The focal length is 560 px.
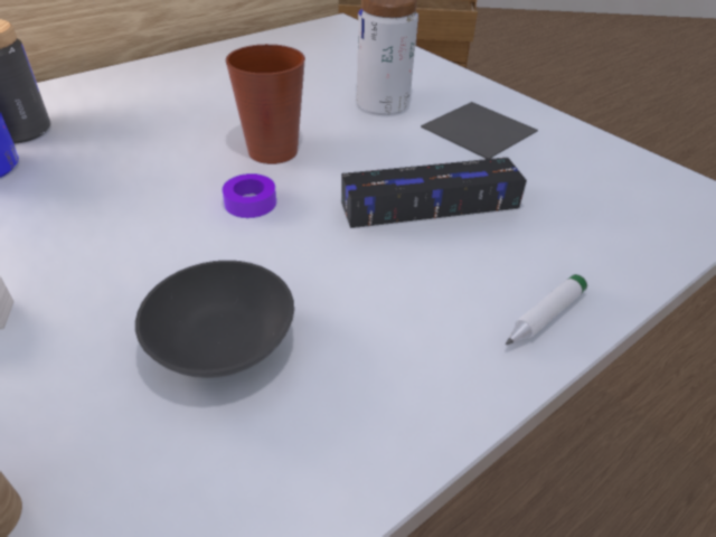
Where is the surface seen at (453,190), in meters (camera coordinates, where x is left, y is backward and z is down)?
(-0.095, -0.558, -0.077)

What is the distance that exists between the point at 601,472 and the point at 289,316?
1.10 metres

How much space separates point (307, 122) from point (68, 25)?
390 mm

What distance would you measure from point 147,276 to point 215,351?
0.12 m

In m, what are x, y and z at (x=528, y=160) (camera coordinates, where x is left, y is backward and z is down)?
(-0.203, -0.670, -0.129)

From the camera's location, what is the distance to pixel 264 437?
1.261 ft

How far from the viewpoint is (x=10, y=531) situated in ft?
1.09

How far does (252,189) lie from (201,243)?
0.09 meters

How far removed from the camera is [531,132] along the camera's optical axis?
2.352ft

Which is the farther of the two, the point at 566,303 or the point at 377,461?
the point at 566,303

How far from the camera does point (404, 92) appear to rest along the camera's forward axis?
730 mm

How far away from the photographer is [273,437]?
0.39 m

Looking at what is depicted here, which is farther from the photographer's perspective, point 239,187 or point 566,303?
point 239,187

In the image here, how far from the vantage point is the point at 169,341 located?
434mm

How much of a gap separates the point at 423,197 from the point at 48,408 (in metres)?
0.37

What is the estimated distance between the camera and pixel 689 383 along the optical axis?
1.44m

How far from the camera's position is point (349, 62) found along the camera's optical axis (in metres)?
0.88

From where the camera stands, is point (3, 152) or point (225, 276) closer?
point (225, 276)

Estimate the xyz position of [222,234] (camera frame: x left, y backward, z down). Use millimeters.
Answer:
(133, -549, -33)

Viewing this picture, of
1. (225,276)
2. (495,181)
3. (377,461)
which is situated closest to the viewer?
(377,461)

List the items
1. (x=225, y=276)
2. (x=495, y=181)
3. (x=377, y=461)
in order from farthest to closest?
(x=495, y=181) > (x=225, y=276) > (x=377, y=461)

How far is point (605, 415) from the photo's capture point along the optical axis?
1.36 metres

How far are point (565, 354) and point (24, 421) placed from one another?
1.320ft
